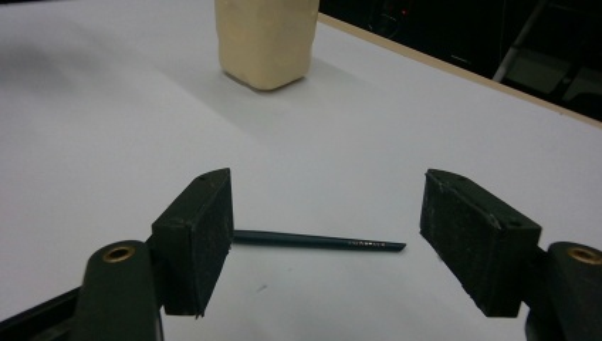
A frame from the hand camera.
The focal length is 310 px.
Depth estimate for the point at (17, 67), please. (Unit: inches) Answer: 11.7 in
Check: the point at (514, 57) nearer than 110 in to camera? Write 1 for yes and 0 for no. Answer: 1
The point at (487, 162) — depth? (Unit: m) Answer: 0.271 m
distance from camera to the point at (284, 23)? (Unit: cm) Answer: 27.3 cm
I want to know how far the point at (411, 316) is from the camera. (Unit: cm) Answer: 16.2 cm
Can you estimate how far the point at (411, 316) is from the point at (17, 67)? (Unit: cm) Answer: 40.0 cm
